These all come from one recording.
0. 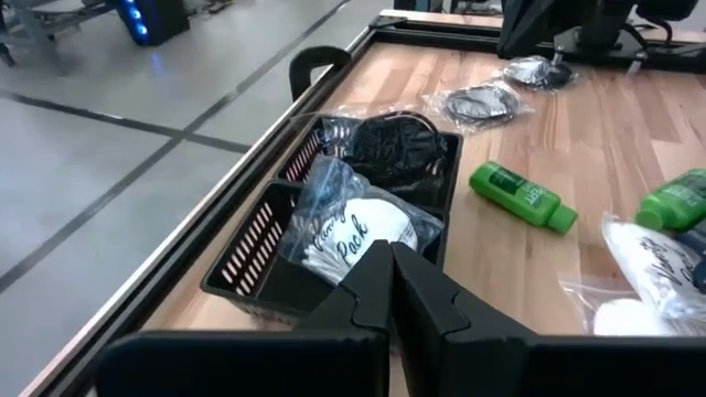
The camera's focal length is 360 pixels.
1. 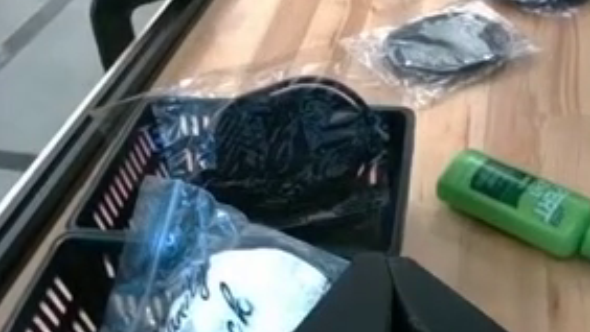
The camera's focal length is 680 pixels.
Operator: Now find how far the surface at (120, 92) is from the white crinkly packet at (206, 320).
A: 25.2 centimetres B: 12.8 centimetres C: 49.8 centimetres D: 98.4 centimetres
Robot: A
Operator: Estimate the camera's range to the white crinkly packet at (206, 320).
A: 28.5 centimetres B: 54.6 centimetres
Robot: A
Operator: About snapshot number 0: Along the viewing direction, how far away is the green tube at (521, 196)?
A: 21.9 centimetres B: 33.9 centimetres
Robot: B
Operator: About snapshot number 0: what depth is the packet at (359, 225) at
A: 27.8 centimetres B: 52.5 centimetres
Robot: A
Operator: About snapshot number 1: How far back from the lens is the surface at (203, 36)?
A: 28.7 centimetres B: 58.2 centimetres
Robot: B
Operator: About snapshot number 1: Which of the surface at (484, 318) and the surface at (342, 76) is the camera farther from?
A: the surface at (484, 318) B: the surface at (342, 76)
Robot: B
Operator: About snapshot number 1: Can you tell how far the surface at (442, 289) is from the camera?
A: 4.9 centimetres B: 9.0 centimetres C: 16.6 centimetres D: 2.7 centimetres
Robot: B
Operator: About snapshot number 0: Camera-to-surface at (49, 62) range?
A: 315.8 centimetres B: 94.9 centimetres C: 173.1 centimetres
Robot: A
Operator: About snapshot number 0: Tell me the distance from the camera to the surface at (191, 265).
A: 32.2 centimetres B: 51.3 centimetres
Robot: A
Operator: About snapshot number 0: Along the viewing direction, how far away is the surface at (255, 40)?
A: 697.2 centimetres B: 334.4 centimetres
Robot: B
